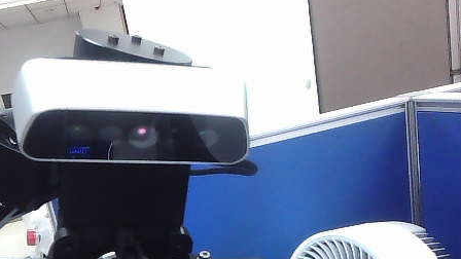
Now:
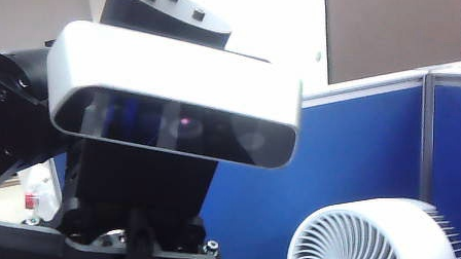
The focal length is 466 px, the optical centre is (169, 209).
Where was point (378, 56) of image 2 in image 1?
[367, 79]
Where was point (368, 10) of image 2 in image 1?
[355, 37]
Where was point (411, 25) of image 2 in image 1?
[397, 48]
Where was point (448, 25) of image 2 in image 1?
[434, 46]
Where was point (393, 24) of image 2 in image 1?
[380, 48]
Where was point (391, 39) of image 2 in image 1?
[379, 63]
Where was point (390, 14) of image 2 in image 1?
[376, 40]
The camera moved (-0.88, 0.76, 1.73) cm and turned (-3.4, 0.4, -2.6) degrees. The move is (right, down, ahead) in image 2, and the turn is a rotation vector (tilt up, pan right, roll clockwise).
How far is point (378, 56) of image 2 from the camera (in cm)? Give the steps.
Same point in image 1: (367, 79)
Lens distortion: small
Without the rotation = (367, 79) rotated by (3.4, -0.4, 2.6) degrees = (373, 58)
Disparity in x = 373 - 378 = -5 px, too small to triangulate
Depth ≈ 193.5 cm
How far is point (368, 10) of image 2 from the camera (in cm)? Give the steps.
Same point in image 1: (355, 37)
Lens distortion: small
Without the rotation = (355, 37) rotated by (3.4, -0.4, 2.6) degrees = (364, 14)
Disparity in x = 364 - 368 = -4 px, too small to triangulate
Depth ≈ 186.9 cm
